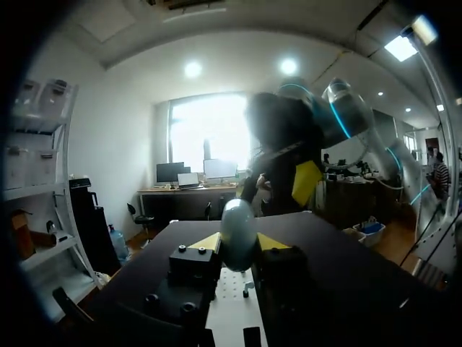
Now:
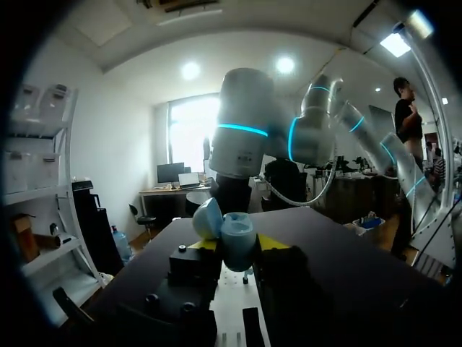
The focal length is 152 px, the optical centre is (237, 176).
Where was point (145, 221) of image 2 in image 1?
[143, 221]
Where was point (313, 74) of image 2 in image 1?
[316, 76]
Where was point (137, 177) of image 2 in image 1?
[136, 176]
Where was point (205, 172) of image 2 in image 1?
[205, 172]
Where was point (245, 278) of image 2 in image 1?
[245, 292]
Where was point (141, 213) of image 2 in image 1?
[139, 212]
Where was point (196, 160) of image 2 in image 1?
[196, 160]
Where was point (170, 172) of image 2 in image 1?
[170, 171]
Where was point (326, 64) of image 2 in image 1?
[330, 67]
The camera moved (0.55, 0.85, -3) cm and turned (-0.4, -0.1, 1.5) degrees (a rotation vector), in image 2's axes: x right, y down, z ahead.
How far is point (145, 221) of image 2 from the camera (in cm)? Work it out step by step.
In image 1: (143, 221)
Lens distortion: too large to triangulate
Depth by eye ~ 160.3 cm
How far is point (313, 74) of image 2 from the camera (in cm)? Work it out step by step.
In image 1: (316, 76)
Lens distortion: too large to triangulate
Depth by eye ~ 200.2 cm
